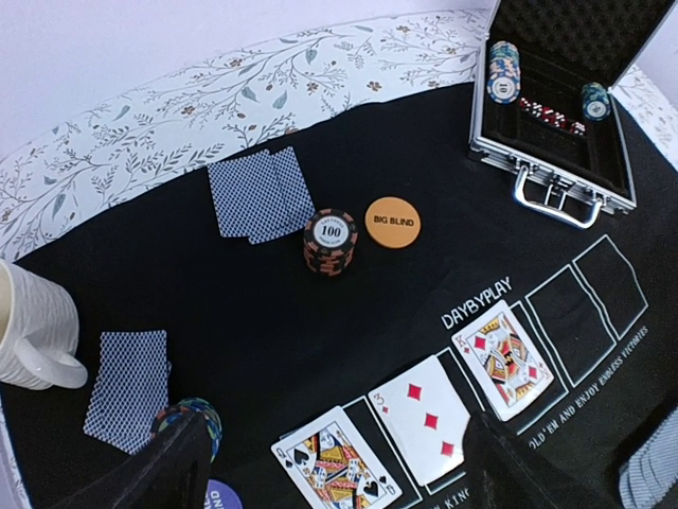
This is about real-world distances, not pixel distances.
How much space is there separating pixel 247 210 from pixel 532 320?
0.265 m

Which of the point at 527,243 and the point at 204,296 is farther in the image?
the point at 527,243

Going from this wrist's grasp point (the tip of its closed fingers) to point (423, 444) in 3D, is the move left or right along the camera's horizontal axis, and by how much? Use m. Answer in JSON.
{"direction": "right", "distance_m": 0.064}

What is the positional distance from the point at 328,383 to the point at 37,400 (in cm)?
26.7

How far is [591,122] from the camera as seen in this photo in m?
0.374

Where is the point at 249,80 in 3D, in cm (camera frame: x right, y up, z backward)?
(-10.0, 19.7, -38.0)

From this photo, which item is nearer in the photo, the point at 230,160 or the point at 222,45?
the point at 230,160

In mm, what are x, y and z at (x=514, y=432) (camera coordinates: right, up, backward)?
(142, -145, -239)

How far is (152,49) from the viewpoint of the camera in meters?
0.346

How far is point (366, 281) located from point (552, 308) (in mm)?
172

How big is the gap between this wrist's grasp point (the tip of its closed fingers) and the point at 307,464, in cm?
16.9

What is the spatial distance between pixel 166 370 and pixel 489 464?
0.237 metres

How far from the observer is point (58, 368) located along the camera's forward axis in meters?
0.195

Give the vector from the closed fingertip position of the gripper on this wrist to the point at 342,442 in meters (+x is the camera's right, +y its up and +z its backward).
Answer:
(0.005, -0.086, -0.141)

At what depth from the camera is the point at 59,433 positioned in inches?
8.63

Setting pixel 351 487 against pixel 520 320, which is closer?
pixel 351 487

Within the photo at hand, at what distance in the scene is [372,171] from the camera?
330mm

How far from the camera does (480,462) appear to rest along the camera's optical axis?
81mm

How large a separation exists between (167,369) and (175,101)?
296mm

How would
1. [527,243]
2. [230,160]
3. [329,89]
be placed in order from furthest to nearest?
[329,89] > [230,160] > [527,243]

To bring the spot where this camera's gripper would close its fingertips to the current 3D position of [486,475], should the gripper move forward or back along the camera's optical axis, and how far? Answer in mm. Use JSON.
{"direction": "back", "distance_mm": 17}

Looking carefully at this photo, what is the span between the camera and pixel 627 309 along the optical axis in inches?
11.10

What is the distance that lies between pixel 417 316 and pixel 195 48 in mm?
397

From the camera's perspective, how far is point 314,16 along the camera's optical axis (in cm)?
40.9

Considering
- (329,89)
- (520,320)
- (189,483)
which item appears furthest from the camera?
(329,89)

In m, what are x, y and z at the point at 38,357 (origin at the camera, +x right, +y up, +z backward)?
(-0.205, -0.074, -0.183)

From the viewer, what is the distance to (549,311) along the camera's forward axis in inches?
10.99
